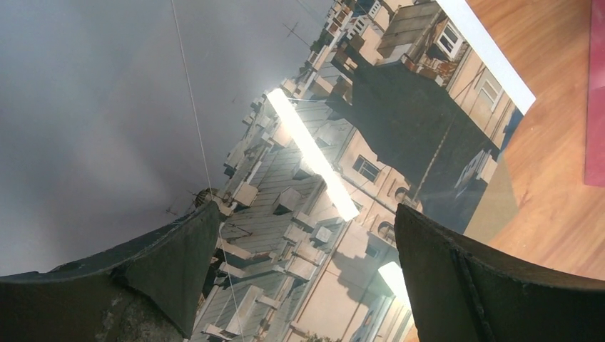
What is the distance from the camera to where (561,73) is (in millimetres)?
264

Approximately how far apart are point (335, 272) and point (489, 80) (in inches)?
6.88

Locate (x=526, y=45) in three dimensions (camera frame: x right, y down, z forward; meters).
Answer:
(0.171, -0.102, 0.240)

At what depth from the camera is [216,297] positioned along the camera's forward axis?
0.163 meters

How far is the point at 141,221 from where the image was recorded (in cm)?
14.1

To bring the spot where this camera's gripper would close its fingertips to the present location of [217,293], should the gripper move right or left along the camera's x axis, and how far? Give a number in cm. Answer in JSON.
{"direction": "left", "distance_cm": 4.7}

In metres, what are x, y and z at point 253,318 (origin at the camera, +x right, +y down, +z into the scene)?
(-0.031, 0.082, 0.174)

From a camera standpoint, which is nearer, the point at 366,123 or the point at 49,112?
the point at 49,112

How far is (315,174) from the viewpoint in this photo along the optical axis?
17.5cm

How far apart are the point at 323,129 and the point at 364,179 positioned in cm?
4.2

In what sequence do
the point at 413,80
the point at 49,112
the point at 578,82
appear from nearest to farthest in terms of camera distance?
the point at 49,112, the point at 413,80, the point at 578,82

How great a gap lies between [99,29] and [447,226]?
235 mm

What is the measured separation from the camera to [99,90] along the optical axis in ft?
0.414

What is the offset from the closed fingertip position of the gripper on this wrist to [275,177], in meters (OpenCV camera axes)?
(-0.016, -0.016, 0.016)

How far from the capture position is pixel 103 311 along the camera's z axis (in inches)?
2.56

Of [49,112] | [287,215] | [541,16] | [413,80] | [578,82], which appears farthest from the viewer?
[578,82]

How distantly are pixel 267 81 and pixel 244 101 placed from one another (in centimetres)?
1.6

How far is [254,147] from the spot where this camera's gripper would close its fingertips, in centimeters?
4.2

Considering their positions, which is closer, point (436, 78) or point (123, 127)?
point (123, 127)

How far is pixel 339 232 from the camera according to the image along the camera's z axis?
189mm

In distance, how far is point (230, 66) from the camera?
0.147 meters

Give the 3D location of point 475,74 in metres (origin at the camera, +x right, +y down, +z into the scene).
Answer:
(0.117, -0.070, 0.214)

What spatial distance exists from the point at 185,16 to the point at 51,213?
10.1 centimetres

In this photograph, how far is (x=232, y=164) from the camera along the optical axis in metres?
0.155

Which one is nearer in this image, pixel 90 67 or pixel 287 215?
pixel 90 67

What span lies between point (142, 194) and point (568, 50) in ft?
1.131

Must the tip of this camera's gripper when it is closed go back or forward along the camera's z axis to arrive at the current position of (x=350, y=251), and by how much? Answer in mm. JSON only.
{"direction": "forward", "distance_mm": 45}
